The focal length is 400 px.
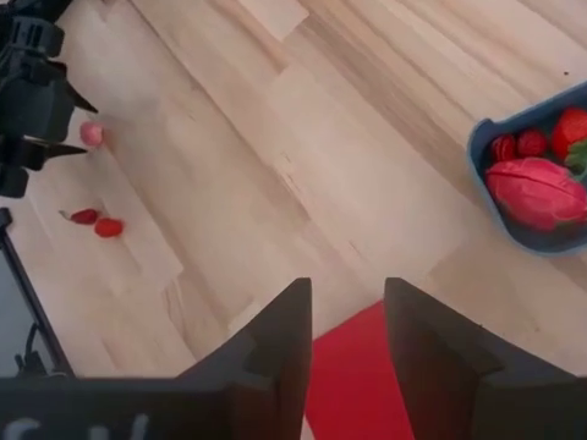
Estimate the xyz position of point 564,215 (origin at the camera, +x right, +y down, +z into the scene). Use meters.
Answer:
(0.179, -0.003, 0.251)

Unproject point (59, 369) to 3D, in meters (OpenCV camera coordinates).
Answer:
(-0.270, 0.174, 0.471)

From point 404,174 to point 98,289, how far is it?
36.8 centimetres

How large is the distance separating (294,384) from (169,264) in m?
0.389

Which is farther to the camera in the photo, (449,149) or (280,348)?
(449,149)

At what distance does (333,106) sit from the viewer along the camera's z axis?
1.240 feet

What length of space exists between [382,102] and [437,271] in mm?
160

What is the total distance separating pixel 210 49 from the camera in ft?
1.472

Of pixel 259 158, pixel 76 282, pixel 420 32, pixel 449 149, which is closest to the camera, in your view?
pixel 449 149

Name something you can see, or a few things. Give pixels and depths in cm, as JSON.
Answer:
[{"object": "strawberry", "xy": [586, 128], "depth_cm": 25.7}]

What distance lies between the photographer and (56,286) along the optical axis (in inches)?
19.72

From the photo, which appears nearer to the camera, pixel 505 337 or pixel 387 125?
pixel 505 337

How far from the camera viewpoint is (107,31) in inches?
20.61

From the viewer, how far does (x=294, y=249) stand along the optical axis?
0.376m

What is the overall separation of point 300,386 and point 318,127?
329 mm

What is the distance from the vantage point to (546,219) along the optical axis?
257 mm

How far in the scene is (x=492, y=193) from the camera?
279mm

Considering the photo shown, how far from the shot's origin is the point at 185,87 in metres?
0.457
